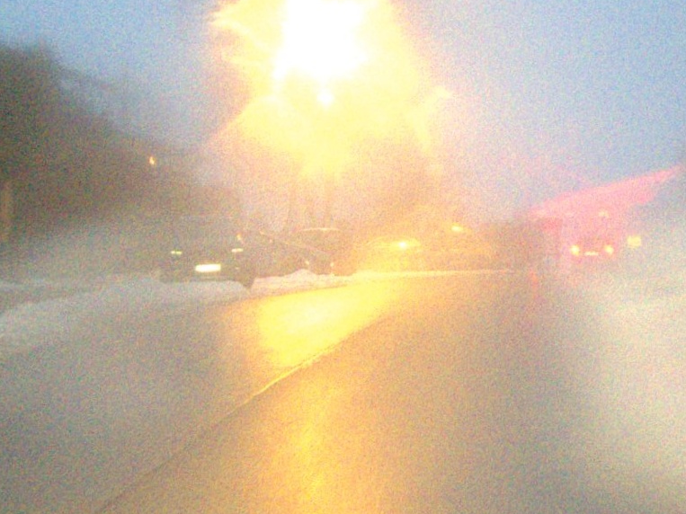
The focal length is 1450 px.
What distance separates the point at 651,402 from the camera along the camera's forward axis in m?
11.8

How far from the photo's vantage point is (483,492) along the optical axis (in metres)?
7.95

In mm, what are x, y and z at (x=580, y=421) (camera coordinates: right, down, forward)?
(1755, 1167, 10685)

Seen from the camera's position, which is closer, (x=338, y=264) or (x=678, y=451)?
(x=678, y=451)

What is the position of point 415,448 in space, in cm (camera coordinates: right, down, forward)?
(48, 118, 942)

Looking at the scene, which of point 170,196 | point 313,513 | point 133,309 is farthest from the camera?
point 170,196

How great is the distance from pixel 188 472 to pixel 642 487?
103 inches

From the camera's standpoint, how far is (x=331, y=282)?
3496cm

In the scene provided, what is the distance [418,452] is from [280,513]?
78.4 inches

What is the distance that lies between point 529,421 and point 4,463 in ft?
12.8

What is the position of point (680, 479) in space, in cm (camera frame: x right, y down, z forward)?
(199, 125, 848)

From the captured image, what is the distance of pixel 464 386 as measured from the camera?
42.6ft

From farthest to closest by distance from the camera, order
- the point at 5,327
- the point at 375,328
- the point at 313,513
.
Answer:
the point at 375,328 → the point at 5,327 → the point at 313,513

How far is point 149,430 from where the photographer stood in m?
10.2

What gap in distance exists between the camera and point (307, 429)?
10433 millimetres

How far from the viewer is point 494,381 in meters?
13.2

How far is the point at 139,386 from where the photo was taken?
12.8m

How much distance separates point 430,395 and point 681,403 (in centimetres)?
207

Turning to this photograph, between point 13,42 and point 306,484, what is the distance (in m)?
21.4

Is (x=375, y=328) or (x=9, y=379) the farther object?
(x=375, y=328)

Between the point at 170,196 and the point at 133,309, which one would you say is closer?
the point at 133,309

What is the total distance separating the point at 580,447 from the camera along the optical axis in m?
9.50

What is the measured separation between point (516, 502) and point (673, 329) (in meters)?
10.7
